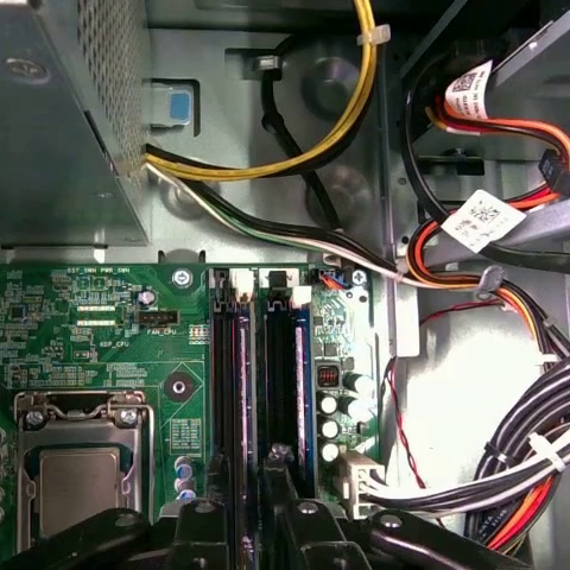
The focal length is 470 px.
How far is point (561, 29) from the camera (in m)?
0.12
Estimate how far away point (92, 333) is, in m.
0.19
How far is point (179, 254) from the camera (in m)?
0.20
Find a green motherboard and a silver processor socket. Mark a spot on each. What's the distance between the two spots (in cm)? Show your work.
Green motherboard: at (77, 309), depth ≈ 18.7 cm
Silver processor socket: at (83, 481), depth ≈ 17.6 cm
Difference in the image plane ≈ 6.5 cm
Depth difference = 18.7 − 17.6 = 1.1 cm
Total distance = √(difference in the image plane² + depth difference²) = √(6.5² + 1.1²) = 6.6 cm
